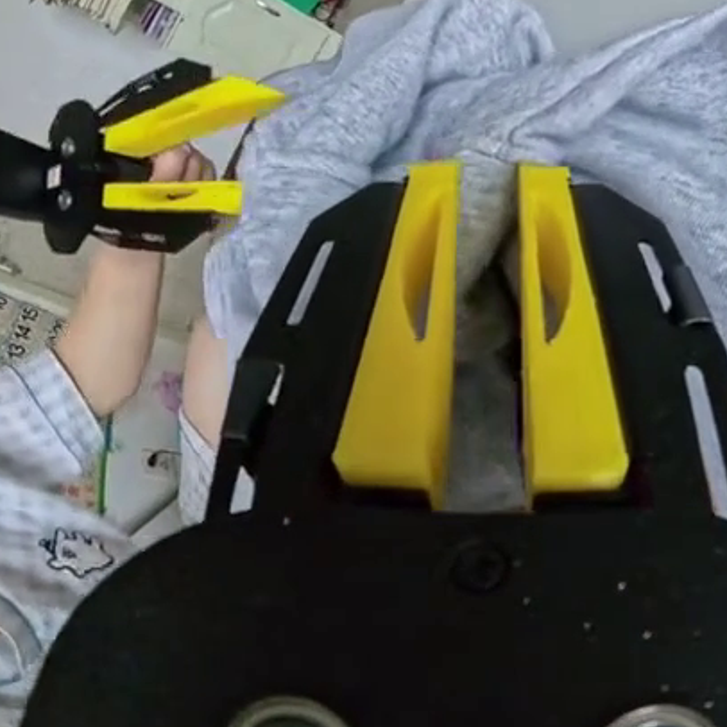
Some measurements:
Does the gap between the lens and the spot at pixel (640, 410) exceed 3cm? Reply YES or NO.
YES
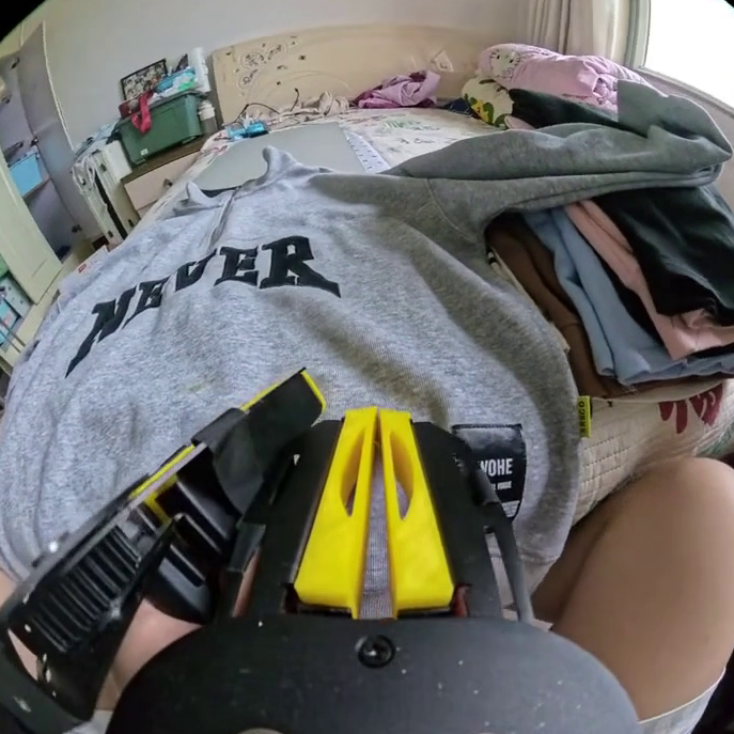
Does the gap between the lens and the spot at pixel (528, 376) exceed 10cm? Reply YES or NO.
YES
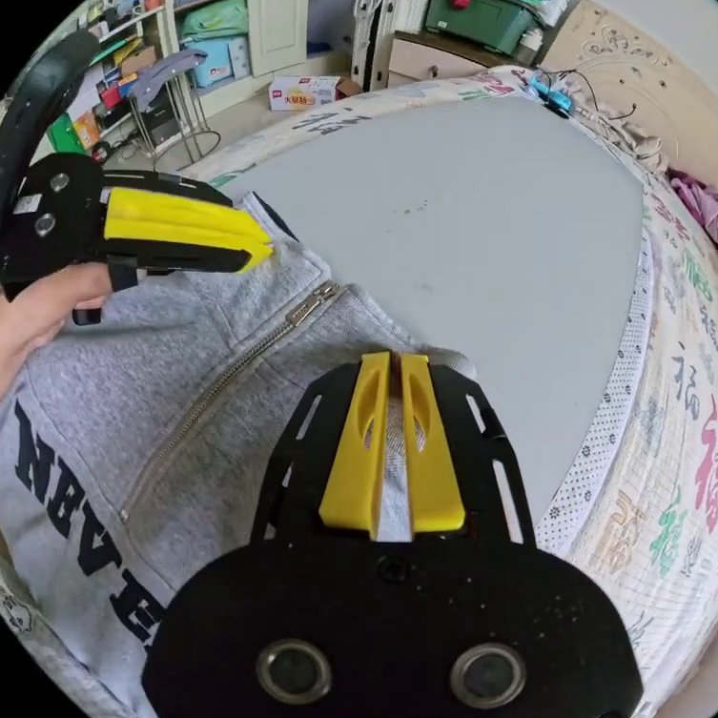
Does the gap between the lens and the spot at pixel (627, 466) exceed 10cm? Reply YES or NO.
YES
